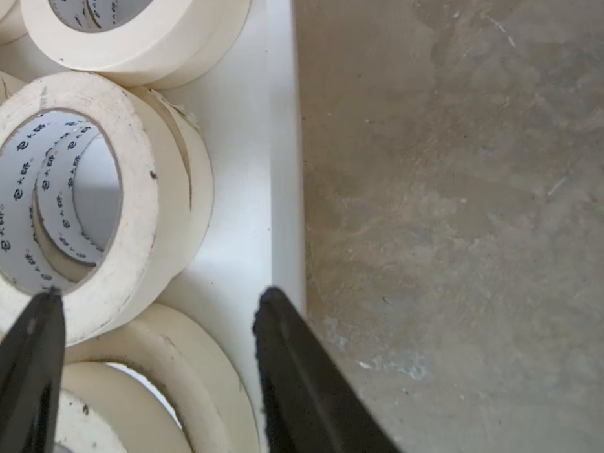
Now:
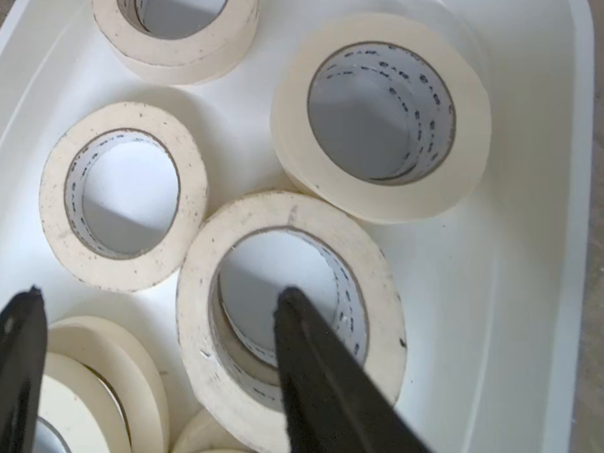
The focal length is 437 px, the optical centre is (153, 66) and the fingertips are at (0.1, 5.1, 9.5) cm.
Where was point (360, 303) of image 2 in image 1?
[113, 154]
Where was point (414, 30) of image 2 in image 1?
out of view
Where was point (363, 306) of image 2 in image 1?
[114, 156]
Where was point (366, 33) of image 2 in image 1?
out of view
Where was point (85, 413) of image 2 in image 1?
out of view
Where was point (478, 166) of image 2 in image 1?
out of view
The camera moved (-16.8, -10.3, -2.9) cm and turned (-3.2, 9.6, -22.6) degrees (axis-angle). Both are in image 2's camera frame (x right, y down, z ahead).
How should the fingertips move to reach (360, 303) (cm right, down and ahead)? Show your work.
Same point in image 1: (113, 154)
Lens distortion: small
Without the rotation = (113, 154) rotated by (3.2, -9.6, 22.6) degrees = (13, 95)
Parallax in x = 13 - 360 = -347 px
Pixels from centre = 13 - 153 = -140 px
Depth = (focal length * move right - pixels from centre * move ahead) / parallax = (437 * (-16.8) - (-140) * (-2.9)) / (-347) = (-7341.6 - 406) / (-347) = -7747.6 / (-347) = 22.3 cm
Right of the camera ~ 10.6 cm
Down from the camera ~ 11.3 cm
Offset = (right, down, depth) - fingertips = (10.6, 11.3, 22.3) - (0.1, 5.1, 9.5) = (10.5, 6.2, 12.8) cm
Would the fingertips close on that exact spot? no
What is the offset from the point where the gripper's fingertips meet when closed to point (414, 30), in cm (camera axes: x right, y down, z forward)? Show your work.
Same point in image 1: out of view, so can't triangulate
Depth by eye ~ 26.4 cm
Right of the camera = (x - centre x) * depth / focal length = (414 - 153) * 26.4 / 437 = 15.8 cm
Down from the camera = (y - centre y) * depth / focal length = (30 - 66) * 26.4 / 437 = -2.2 cm
Offset = (right, down, depth) - fingertips = (15.8, -2.2, 26.4) - (0.1, 5.1, 9.5) = (15.7, -7.3, 16.9) cm
Would the fingertips close on that exact spot? no
